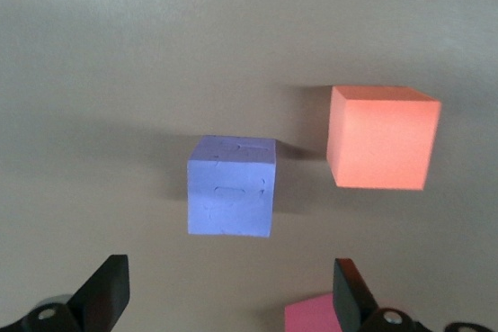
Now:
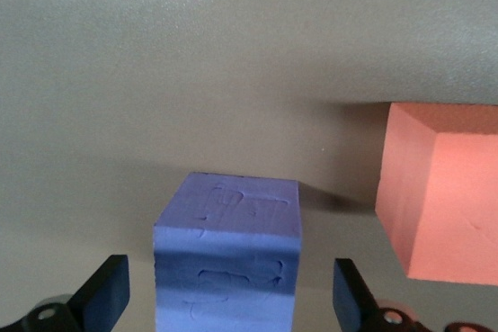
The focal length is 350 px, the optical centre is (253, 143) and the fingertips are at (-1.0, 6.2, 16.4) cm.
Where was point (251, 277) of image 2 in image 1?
[246, 190]
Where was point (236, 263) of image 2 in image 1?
[237, 182]
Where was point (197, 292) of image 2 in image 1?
[213, 201]
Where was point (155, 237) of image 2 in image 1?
[189, 166]
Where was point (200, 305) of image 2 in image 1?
[215, 209]
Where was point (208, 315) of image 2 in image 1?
[220, 216]
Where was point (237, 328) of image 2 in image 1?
[238, 224]
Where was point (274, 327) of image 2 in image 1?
[261, 221]
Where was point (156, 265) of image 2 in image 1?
[189, 185]
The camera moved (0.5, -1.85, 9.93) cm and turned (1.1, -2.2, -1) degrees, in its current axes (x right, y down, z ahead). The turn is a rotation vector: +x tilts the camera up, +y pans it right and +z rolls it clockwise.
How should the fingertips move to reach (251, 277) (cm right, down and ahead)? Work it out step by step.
Match in image 1: (246, 190)
Lens distortion: small
Corrected for the turn = (246, 190) rotated by (-1.1, 2.2, 1) degrees = (259, 197)
Disparity in y = 197 − 277 = -80 px
Pixels from centre = 197 − 143 = 54 px
Depth = (focal length × move down − pixels from centre × move ahead) ÷ disparity = (350 × (-1.85) − 54 × 9.93) ÷ (-80) = (-647.5 − 536.22) ÷ (-80) = -1183.72 ÷ (-80) = 14.8 cm
Right of the camera = (x − centre x) × depth ÷ focal length = (251 − 253) × 14.8 ÷ 350 = -0.1 cm
Down from the camera = (y − centre y) × depth ÷ focal length = (277 − 143) × 14.8 ÷ 350 = 5.7 cm
Offset = (right, down, depth) − fingertips = (-0.1, 5.7, 14.8) − (-1.0, 6.2, 16.4) = (0.9, -0.5, -1.6) cm
Between the fingers? yes
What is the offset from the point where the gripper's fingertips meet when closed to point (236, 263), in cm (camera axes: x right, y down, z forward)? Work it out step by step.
Match in image 1: (237, 182)
Lens distortion: small
Corrected for the turn = (237, 182) rotated by (-1.1, 2.2, 1) degrees = (250, 189)
Disparity in y = 189 − 263 = -74 px
Pixels from centre = 189 − 143 = 46 px
Depth = (focal length × move down − pixels from centre × move ahead) ÷ disparity = (350 × (-1.85) − 46 × 9.93) ÷ (-74) = (-647.5 − 456.78) ÷ (-74) = -1104.28 ÷ (-74) = 14.9 cm
Right of the camera = (x − centre x) × depth ÷ focal length = (236 − 253) × 14.9 ÷ 350 = -0.7 cm
Down from the camera = (y − centre y) × depth ÷ focal length = (263 − 143) × 14.9 ÷ 350 = 5.1 cm
Offset = (right, down, depth) − fingertips = (-0.7, 5.1, 14.9) − (-1.0, 6.2, 16.4) = (0.3, -1.1, -1.5) cm
Between the fingers? maybe
